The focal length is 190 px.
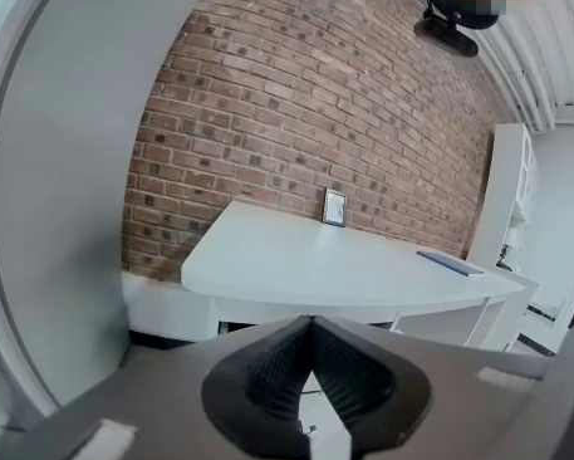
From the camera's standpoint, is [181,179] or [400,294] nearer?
[400,294]

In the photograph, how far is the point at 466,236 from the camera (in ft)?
3.662

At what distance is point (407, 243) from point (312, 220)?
574mm

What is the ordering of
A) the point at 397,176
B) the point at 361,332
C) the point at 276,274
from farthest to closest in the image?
the point at 397,176
the point at 276,274
the point at 361,332

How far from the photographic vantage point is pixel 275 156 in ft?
2.243

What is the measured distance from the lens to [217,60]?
0.542m

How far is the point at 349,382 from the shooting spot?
0.240 ft

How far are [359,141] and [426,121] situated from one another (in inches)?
19.10

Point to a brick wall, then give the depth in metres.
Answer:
(305, 98), 0.647 metres

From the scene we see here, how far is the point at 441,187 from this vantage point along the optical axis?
92.0cm

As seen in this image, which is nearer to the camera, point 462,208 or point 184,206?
point 184,206

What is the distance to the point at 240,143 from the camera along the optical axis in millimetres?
645

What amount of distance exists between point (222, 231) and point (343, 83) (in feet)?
2.589

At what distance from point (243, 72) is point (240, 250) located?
69.8 cm

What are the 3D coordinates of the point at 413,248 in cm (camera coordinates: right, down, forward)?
(55.6, 8.2, 72.6)

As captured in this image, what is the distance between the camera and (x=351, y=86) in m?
0.664

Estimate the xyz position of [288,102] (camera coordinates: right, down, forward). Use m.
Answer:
(-0.004, -0.480, 0.638)

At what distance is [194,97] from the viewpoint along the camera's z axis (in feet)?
1.851
